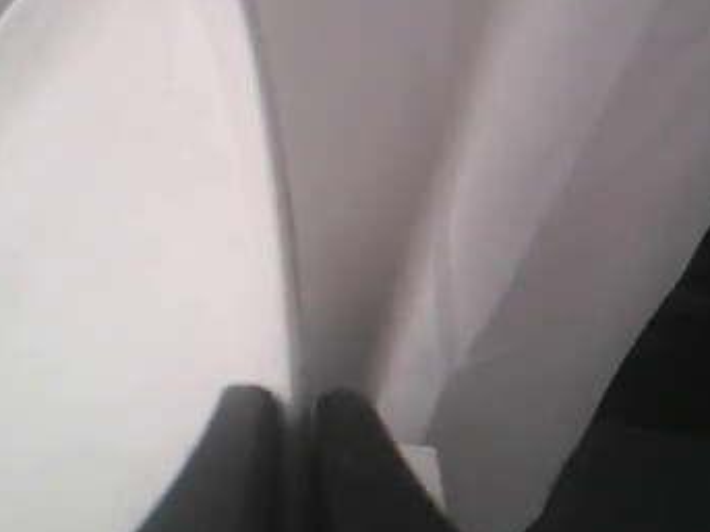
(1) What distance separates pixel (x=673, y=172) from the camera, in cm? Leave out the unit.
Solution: 62.5
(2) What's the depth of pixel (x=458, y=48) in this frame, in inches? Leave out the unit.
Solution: 22.8
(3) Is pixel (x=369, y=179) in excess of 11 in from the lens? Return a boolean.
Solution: true
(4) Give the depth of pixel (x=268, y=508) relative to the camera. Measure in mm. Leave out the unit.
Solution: 95
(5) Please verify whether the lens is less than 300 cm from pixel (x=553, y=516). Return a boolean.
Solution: true
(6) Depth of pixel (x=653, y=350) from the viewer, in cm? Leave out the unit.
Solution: 185.5
